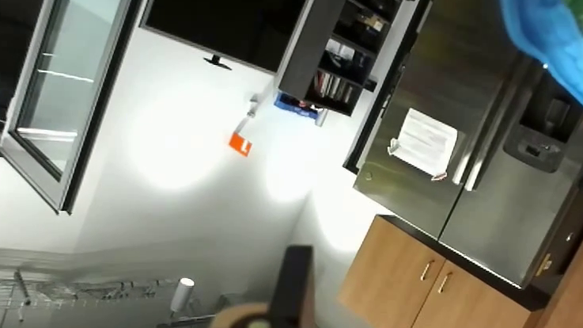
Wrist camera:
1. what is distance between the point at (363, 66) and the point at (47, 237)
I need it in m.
about 2.43 m
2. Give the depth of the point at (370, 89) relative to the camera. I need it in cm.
about 443 cm
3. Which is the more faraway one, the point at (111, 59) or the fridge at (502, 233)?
the point at (111, 59)
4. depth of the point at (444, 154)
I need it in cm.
about 252 cm
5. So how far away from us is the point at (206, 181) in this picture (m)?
about 4.18 m
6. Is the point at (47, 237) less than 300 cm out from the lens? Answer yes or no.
no
